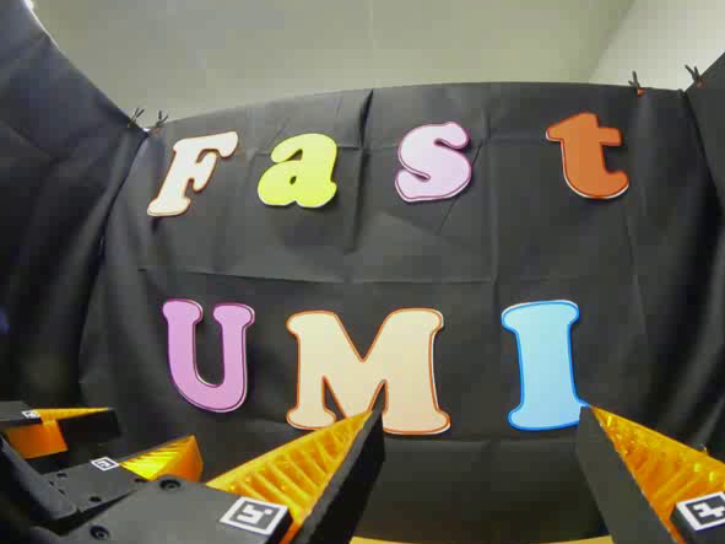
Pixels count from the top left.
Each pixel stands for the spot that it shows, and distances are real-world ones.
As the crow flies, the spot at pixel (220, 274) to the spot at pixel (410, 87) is 0.829m.
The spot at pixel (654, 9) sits 1.169m from the camera.
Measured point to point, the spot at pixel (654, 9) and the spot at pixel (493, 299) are 2.005m apart.
